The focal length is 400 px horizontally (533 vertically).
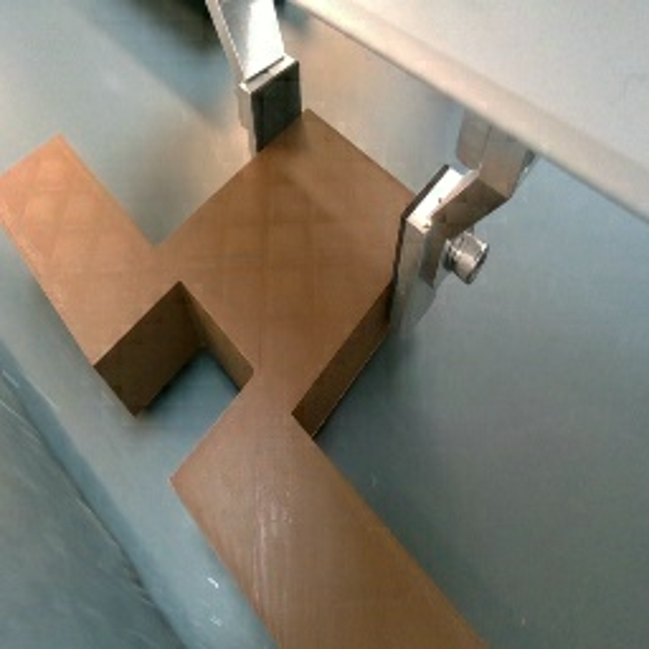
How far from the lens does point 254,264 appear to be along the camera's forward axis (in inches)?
5.04

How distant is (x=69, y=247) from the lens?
0.13 m

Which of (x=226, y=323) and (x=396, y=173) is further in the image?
(x=396, y=173)

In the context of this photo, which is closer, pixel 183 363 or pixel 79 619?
pixel 79 619

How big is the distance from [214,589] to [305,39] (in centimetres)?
21.4

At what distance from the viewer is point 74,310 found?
122 millimetres

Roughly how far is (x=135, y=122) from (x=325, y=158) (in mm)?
112

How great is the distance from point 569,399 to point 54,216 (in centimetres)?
19.0

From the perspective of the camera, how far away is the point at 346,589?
0.09 meters

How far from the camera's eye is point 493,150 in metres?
0.09

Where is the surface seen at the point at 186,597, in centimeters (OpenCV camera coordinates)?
(-4.0, 6.2, 11.9)

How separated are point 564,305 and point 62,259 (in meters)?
0.19

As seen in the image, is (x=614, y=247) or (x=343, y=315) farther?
(x=614, y=247)

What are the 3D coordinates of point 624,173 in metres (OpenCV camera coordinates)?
(0.045, -0.017, 0.057)

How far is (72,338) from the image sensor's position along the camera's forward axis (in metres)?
0.15

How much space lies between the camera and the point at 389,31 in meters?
0.07

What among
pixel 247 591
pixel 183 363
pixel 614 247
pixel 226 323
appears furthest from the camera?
pixel 614 247

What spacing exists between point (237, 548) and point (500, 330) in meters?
0.12

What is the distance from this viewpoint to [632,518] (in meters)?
0.13

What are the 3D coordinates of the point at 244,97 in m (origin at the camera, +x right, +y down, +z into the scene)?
(-0.026, -0.060, 0.140)

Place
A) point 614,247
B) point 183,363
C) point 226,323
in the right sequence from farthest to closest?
point 614,247
point 183,363
point 226,323

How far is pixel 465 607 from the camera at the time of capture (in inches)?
4.64

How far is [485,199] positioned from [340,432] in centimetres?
7.4
